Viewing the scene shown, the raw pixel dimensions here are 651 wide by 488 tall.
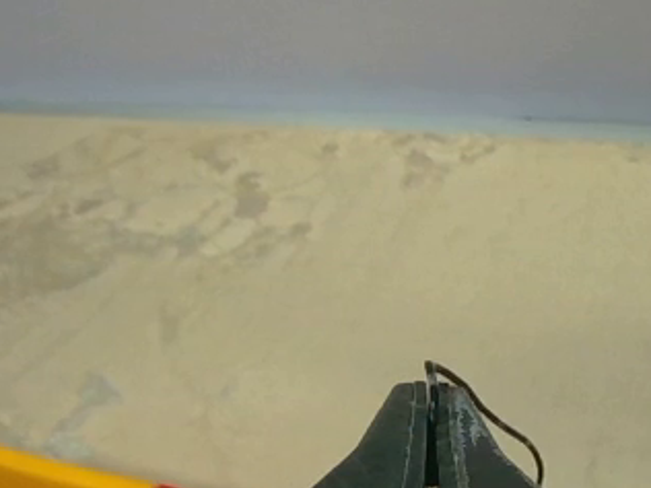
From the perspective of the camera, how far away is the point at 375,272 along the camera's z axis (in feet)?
1.755

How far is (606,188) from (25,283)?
1.338 feet

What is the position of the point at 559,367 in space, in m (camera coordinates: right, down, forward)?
(0.137, 0.072, 0.460)

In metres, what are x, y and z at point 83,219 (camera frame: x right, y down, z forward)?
(-0.175, -0.017, 0.627)

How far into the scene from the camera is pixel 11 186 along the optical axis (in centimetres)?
66.7

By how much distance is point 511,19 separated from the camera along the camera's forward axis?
0.565 m

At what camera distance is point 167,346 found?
53.1 centimetres

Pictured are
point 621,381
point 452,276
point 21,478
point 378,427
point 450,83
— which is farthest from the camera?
point 450,83

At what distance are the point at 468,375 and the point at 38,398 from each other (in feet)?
0.881

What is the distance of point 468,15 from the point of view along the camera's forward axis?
0.572 metres

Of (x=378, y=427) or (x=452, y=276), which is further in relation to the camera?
(x=452, y=276)

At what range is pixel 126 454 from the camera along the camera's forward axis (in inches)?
19.12

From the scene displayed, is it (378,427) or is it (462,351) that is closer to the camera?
(378,427)

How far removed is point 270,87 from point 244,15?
61 mm

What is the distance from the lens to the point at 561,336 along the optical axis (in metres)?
0.473

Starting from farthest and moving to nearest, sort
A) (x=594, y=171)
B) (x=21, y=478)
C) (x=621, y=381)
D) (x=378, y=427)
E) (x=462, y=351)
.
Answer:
(x=594, y=171) > (x=462, y=351) > (x=621, y=381) > (x=21, y=478) > (x=378, y=427)

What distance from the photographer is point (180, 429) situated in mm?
489

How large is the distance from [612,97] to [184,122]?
0.335 metres

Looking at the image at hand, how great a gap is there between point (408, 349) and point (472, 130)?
0.197 metres

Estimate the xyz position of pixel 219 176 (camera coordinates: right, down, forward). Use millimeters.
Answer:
(-77, -50, 627)

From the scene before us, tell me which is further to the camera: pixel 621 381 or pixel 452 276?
pixel 452 276

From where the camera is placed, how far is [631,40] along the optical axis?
0.548 metres

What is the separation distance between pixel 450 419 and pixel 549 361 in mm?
365
